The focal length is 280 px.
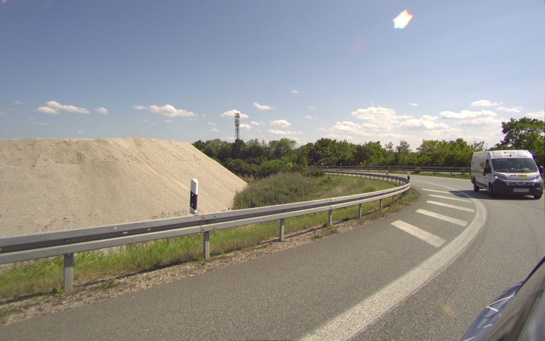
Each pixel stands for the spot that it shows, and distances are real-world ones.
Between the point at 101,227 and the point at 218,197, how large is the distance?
16632mm

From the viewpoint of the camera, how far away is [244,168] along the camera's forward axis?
254 feet

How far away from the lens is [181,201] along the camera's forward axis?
29762 mm

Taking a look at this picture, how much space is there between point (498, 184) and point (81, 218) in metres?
27.3

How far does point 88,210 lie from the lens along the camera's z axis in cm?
2266

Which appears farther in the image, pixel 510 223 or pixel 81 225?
pixel 81 225

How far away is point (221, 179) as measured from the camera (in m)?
47.4

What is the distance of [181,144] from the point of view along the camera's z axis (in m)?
51.8

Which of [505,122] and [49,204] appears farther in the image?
[505,122]

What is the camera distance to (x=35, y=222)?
20.2m

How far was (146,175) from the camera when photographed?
2993 centimetres

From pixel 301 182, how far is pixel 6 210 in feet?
102

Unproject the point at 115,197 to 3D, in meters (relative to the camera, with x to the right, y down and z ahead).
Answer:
(-13.52, 2.56, 24.88)

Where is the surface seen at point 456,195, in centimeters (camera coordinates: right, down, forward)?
(1046, 151, 1569)

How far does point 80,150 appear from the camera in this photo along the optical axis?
28.0 metres

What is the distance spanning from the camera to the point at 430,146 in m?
68.4

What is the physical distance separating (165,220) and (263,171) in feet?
120

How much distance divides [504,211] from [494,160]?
750cm

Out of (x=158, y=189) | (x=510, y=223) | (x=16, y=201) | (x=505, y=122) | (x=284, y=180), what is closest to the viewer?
(x=510, y=223)

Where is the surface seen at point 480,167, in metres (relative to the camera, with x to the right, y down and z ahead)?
(13.17, 0.03, 17.49)

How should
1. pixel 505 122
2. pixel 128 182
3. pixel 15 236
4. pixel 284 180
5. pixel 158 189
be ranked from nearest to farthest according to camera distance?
pixel 15 236 → pixel 128 182 → pixel 158 189 → pixel 284 180 → pixel 505 122

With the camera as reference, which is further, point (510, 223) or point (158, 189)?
point (158, 189)

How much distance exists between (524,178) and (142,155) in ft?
112
